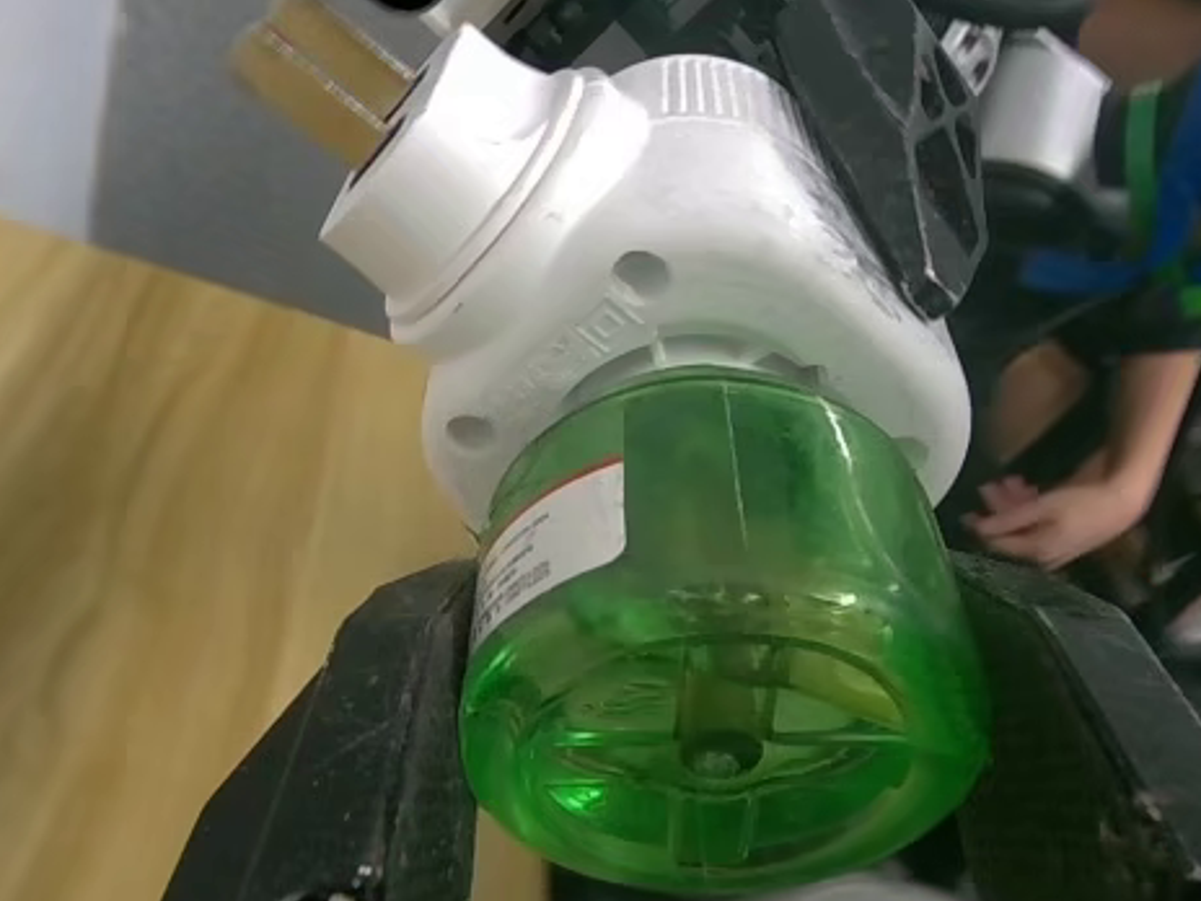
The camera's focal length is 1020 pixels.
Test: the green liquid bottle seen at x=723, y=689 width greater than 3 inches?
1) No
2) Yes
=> 1)
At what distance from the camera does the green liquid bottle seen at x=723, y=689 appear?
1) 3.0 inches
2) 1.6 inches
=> 1)
